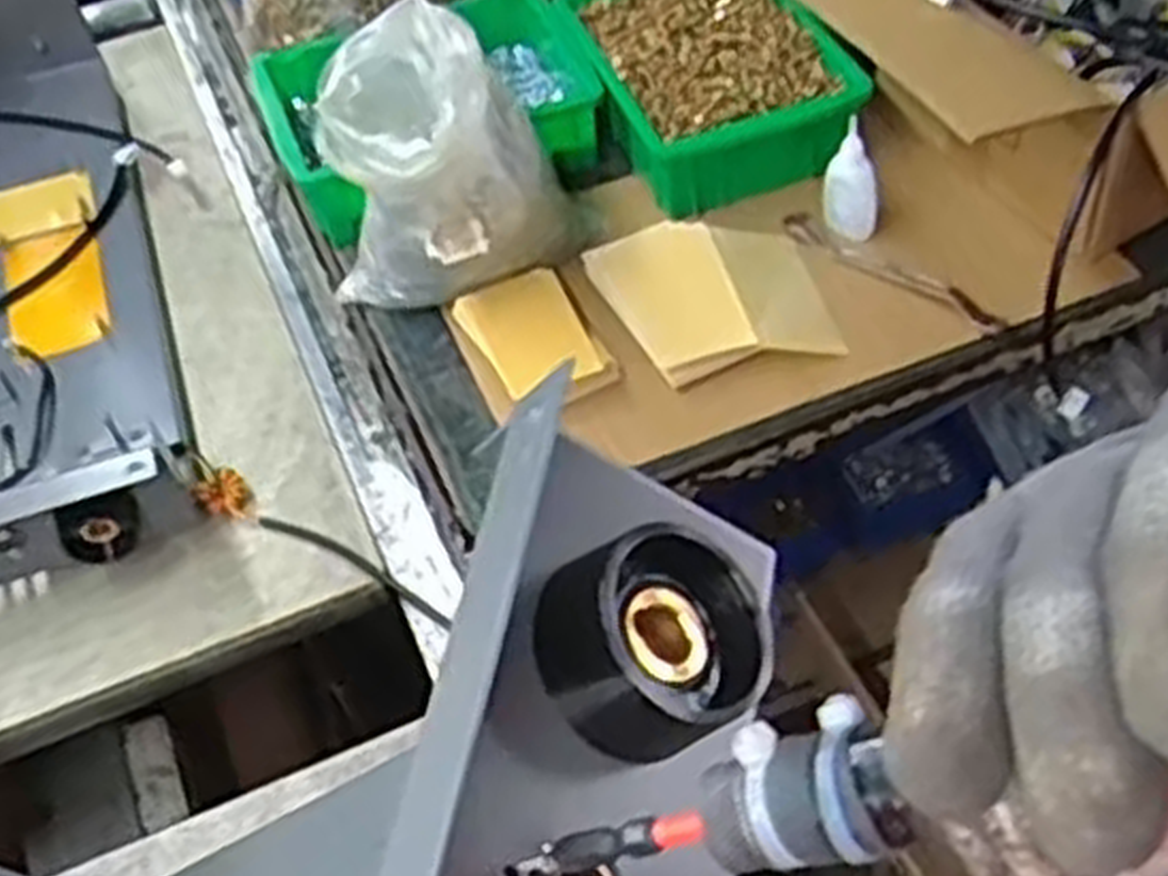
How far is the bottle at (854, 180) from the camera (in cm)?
96.6
